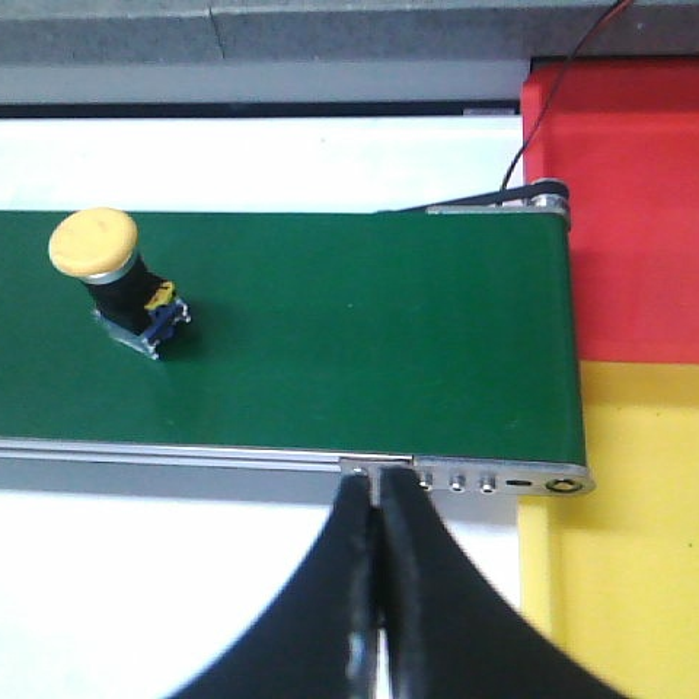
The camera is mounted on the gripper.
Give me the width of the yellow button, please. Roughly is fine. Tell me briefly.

The yellow button measures 4 cm across.

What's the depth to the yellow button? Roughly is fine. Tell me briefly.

The yellow button appears at a camera distance of 31 cm.

